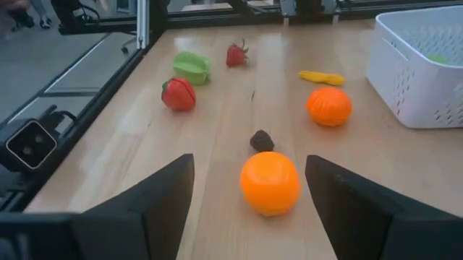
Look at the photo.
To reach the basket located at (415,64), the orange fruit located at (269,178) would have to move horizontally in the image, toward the right.
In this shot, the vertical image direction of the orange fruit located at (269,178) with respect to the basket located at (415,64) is down.
